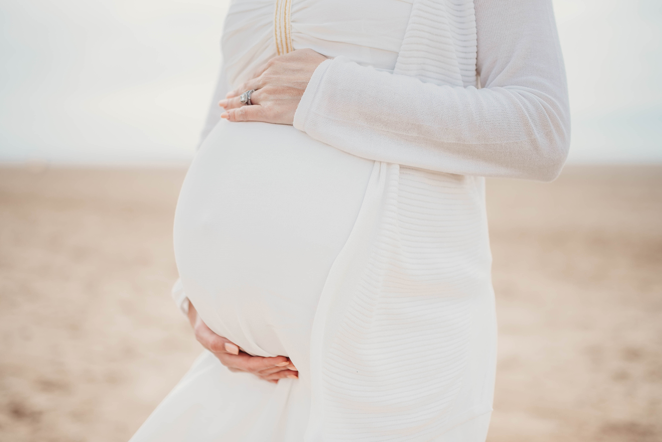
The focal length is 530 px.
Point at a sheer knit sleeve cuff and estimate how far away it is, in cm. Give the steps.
Location: (310, 94)
Edge pixels: (296, 127), (329, 58)
Apparent size = √((329 − 296)² + (127 − 58)²) = 76 px
Actual size ≈ 9.5 cm
Distance from the camera = focal length × actual size / apparent size = 530 × 9.5 / 76 = 66.2 cm
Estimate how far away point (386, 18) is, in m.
0.687
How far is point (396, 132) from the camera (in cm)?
64.4
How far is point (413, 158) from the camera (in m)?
0.646
